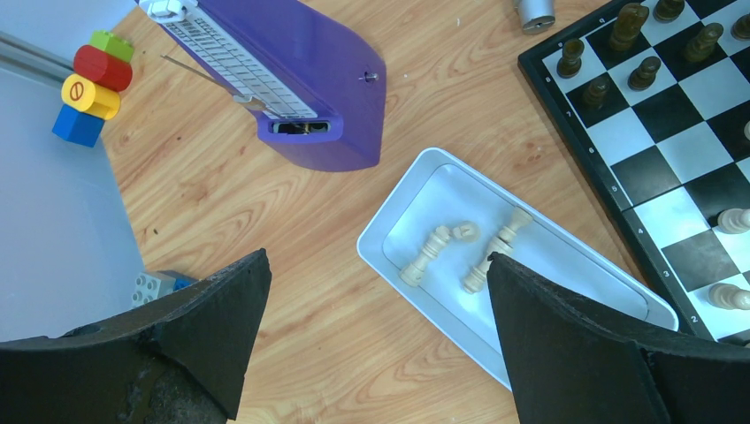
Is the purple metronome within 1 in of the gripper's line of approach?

no

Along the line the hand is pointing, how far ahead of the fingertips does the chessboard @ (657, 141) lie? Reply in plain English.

The gripper's remaining advance to be level with the chessboard is 4.9 in.

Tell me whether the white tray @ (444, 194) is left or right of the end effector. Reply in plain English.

In the photo, the white tray is found to the right of the gripper.

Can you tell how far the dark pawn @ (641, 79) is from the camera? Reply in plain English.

From the lens, the dark pawn @ (641, 79) is about 10.1 in away.

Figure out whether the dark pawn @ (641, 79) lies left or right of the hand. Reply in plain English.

In this image, the dark pawn @ (641, 79) sits on the gripper's right.

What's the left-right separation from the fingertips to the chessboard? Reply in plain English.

The TCP must translate sideways to align with the chessboard, by 7.5 in to the right.

